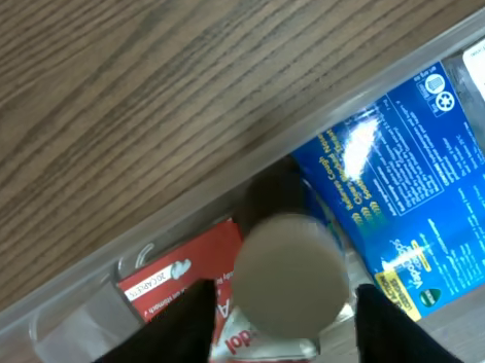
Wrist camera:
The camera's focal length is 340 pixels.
[request] Does a 60 mm opening suffice to grasp the blue box at <393, 166> across its width?
(1) Yes
(2) No
[reply] 2
[request] Length of the blue box at <393, 166>?
(1) 1081 mm
(2) 229 mm
(3) 106 mm
(4) 498 mm
[reply] 3
[request] distance from camera to the blue box at <393, 166>?
(1) 460 mm
(2) 91 mm
(3) 156 mm
(4) 268 mm
[reply] 3
